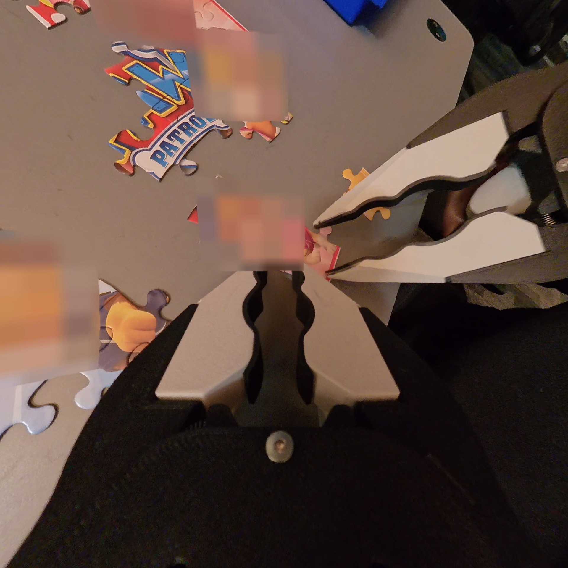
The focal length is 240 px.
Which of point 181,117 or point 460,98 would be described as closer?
point 181,117

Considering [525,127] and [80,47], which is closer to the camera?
[525,127]

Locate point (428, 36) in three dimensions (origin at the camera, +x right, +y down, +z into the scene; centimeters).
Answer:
(18.4, -31.4, 30.2)

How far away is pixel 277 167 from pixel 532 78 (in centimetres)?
13.5

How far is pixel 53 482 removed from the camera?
9.8 cm

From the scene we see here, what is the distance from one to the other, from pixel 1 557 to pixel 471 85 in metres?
2.680

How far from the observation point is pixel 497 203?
5.29 inches

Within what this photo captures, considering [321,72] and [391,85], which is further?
[391,85]

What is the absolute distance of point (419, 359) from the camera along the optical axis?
0.243 feet

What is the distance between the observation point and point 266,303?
149mm

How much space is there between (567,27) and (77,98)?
1.988 metres

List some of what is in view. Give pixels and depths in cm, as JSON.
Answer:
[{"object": "grey table", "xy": [61, 184], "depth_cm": 12.3}]

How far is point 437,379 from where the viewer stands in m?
0.068

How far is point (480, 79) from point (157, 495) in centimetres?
302.0

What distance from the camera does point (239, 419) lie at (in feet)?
0.423

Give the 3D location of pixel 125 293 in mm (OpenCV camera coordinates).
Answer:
(-82, 5, 123)

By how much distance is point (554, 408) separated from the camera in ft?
0.464

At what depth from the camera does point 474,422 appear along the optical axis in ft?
0.498
